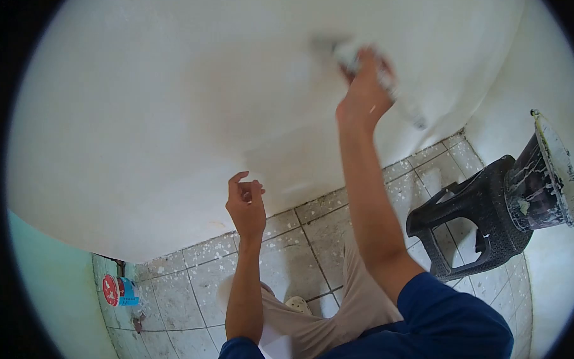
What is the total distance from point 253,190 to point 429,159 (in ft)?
3.097

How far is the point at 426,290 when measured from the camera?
0.165m

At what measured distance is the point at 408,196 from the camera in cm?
76.9

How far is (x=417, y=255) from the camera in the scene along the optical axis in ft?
2.125

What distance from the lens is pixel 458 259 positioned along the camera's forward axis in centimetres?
57.7

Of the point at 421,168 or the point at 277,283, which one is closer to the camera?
the point at 277,283

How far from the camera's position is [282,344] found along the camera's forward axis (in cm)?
30.3

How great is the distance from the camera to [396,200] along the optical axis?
2.555 feet

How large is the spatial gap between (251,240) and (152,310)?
99.7cm

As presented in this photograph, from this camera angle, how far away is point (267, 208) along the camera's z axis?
0.798m

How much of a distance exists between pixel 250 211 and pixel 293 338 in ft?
0.965

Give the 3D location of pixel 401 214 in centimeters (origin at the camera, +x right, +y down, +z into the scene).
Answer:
(50.4, 15.6, 74.7)

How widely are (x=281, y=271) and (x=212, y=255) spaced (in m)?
0.331

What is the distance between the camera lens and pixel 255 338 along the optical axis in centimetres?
29.0

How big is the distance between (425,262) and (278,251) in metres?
0.644

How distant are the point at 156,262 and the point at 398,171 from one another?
1.367 m

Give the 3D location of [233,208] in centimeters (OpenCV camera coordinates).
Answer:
(-9.9, 5.3, 34.7)

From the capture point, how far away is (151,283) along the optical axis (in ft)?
2.518

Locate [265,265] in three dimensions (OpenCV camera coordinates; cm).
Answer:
(-9.4, 35.9, 75.2)
